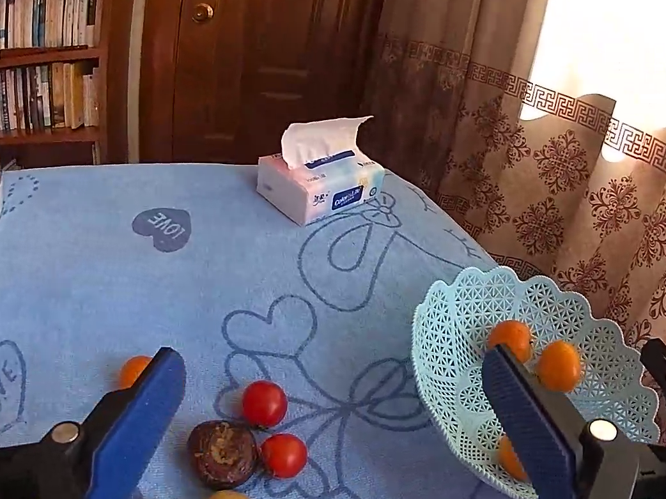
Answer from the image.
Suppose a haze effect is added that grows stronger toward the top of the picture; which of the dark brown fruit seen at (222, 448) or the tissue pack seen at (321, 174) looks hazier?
the tissue pack
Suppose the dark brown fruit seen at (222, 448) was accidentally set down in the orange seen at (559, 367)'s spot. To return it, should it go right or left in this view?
left
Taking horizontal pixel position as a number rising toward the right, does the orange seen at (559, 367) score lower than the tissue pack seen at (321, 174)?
no
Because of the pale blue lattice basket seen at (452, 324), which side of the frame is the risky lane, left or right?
right
